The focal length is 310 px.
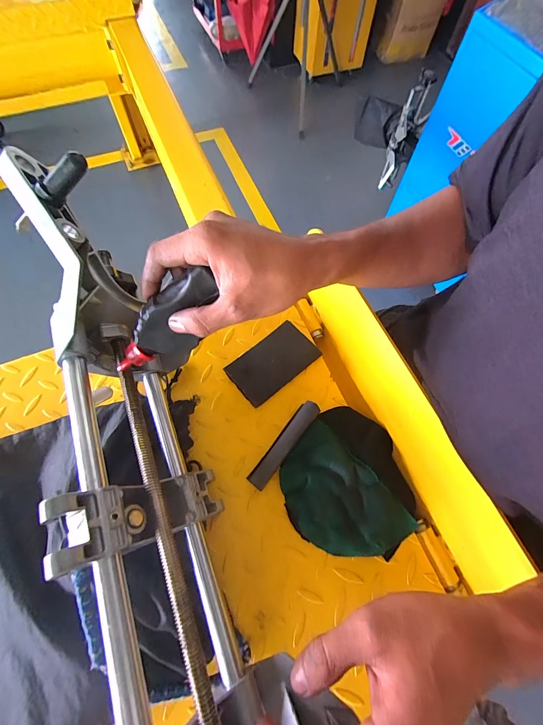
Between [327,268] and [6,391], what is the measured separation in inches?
16.45

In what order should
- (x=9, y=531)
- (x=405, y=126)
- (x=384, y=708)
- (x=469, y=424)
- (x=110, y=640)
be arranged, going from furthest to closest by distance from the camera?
(x=405, y=126)
(x=9, y=531)
(x=469, y=424)
(x=110, y=640)
(x=384, y=708)

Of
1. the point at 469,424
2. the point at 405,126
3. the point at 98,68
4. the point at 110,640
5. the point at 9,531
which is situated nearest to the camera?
the point at 110,640

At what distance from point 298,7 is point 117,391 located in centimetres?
272.1

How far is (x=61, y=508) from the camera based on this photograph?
20.5cm

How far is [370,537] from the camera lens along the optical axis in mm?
328

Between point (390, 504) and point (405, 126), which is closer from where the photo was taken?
point (390, 504)

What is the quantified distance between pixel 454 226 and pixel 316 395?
0.780 feet

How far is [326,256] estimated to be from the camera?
0.263m

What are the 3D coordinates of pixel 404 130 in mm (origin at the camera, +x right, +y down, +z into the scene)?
(601, -1049, 1407)

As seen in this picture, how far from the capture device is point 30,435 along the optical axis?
35.7 cm

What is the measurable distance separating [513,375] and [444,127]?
1.547 meters

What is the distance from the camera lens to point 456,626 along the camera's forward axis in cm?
19.6

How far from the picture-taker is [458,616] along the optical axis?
0.661 ft

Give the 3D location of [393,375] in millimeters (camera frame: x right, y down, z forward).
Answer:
(141, 15, 357)

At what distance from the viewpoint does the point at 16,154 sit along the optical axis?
263mm

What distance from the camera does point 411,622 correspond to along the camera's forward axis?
196 mm

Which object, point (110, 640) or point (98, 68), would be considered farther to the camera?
point (98, 68)

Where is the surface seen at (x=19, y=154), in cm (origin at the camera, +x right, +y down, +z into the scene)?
(-21.5, -17.8, 26.5)

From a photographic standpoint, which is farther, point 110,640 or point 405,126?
point 405,126

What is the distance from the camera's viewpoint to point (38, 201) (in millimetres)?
253

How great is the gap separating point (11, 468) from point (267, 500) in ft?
0.912

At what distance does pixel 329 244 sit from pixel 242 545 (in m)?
0.316
